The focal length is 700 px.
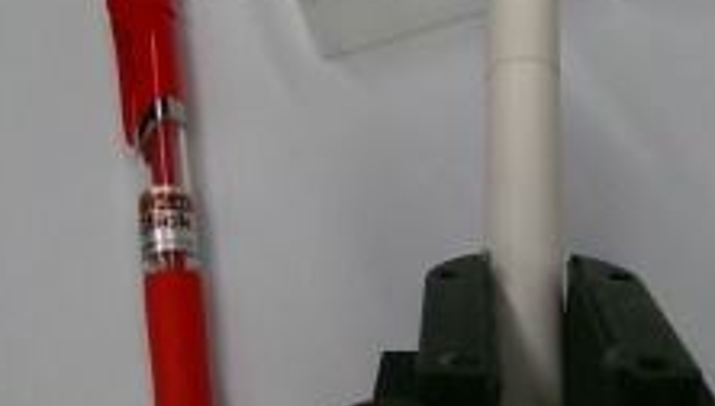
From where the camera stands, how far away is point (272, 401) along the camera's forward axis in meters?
0.148

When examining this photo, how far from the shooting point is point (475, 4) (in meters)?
0.182

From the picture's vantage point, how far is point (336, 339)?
0.499 feet

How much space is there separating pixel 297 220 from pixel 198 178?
2.7 centimetres

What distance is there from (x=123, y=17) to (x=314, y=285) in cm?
8.2

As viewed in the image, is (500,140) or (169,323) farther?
(169,323)

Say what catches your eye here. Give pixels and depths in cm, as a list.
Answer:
- barrel [523, 117]: 9.2 cm

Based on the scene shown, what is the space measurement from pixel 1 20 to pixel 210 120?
65 millimetres

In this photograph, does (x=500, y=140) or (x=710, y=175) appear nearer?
(x=500, y=140)

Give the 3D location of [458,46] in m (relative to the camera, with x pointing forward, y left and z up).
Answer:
(0.181, -0.026, 0.040)

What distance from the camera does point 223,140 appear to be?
176 mm

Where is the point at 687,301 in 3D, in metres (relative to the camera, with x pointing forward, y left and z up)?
(0.146, -0.073, -0.022)

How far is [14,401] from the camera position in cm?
15.5

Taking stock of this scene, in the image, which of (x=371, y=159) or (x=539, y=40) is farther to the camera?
(x=371, y=159)

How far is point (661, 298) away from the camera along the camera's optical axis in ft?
0.483

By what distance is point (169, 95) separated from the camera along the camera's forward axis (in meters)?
0.173

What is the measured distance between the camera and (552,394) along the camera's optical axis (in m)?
0.084

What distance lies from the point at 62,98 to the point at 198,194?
45 mm
